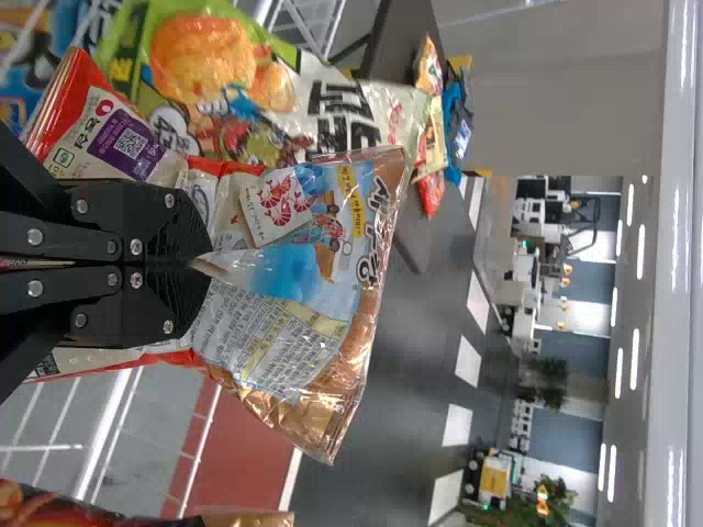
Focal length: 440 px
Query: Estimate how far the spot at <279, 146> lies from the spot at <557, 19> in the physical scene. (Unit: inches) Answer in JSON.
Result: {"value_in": 66.1}
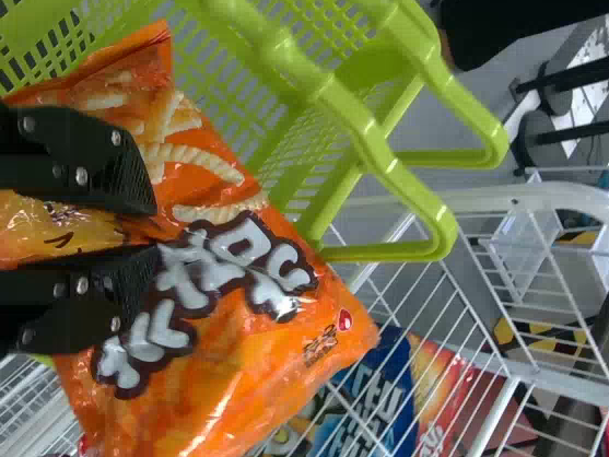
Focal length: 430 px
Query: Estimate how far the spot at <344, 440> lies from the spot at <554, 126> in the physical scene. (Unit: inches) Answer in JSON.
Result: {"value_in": 96.1}
